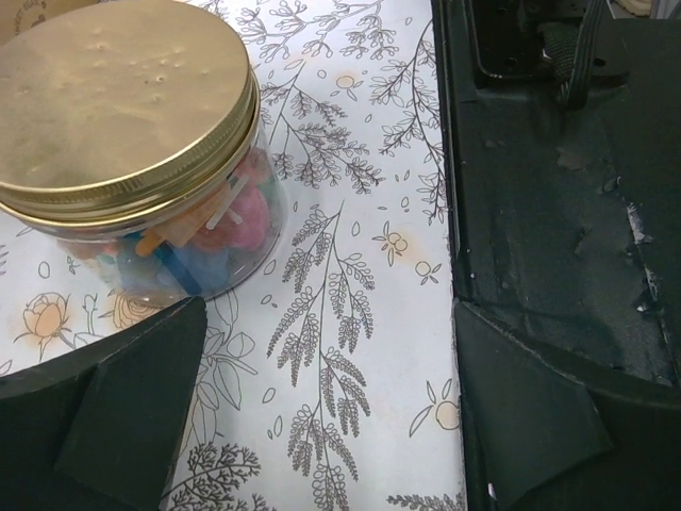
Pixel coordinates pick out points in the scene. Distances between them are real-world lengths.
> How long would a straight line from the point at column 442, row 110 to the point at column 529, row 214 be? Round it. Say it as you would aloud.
seven centimetres
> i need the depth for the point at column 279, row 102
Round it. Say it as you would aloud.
twenty centimetres
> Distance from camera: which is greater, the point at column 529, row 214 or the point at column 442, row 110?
the point at column 442, row 110
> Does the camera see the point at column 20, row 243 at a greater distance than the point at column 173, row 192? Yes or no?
yes
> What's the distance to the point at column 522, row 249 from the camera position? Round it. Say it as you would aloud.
sixteen centimetres
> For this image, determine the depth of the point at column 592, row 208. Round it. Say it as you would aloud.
seventeen centimetres
